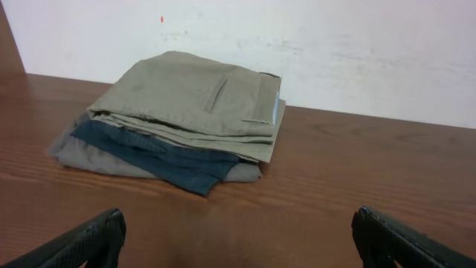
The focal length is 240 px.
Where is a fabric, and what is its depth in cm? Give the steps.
Location: (192, 168)
Endpoints: (86, 142), (224, 176)
Size in pixels = √((224 − 86)² + (176 − 142)²) = 142 px
Actual size ≈ 20.6 cm
Distance from the camera = focal length × actual size ÷ size in pixels = 240 × 20.6 ÷ 142 = 34.8 cm
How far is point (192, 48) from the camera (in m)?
0.56
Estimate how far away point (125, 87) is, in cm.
37.7
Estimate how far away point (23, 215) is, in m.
0.27
